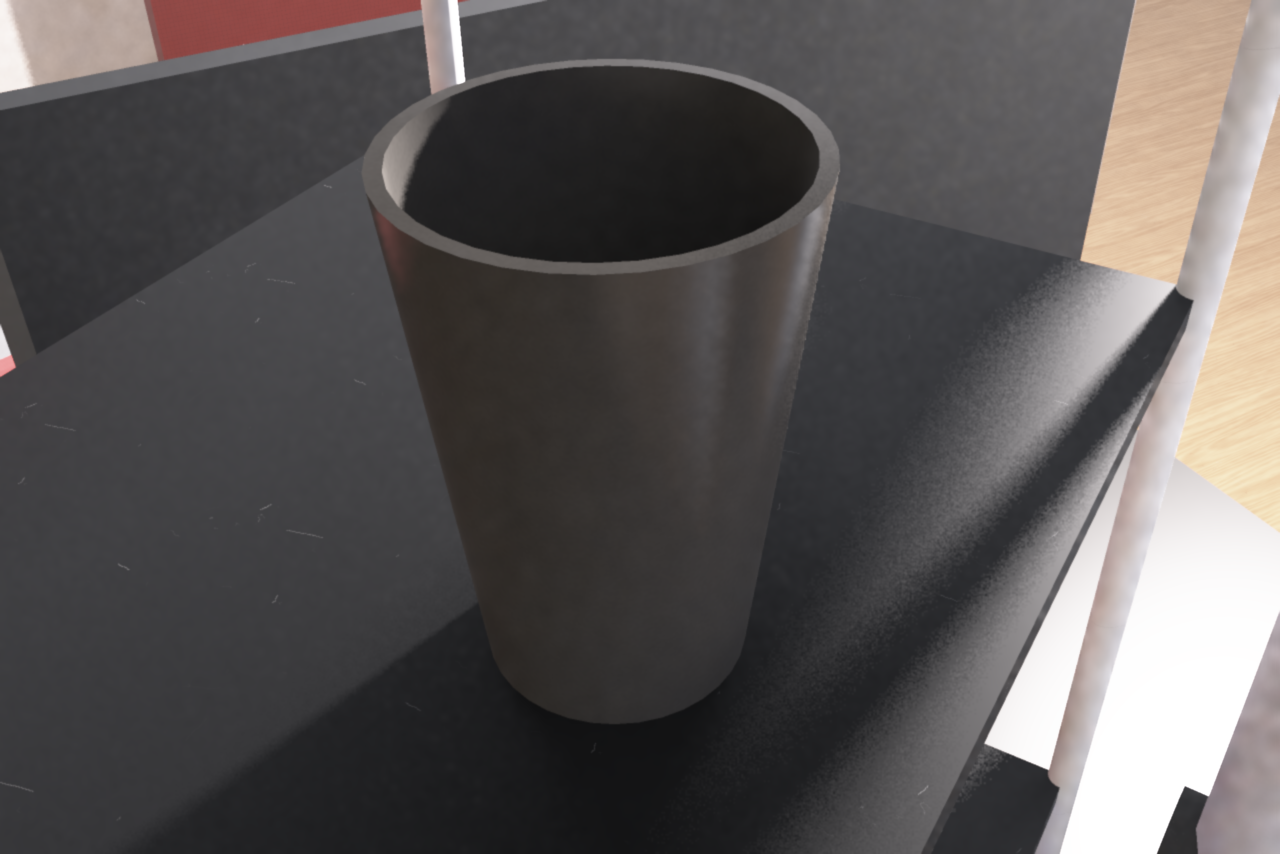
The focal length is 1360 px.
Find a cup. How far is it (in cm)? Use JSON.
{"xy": [611, 367], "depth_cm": 19.0}
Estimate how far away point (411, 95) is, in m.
0.684
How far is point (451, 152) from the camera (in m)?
0.228
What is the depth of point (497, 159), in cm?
23.6
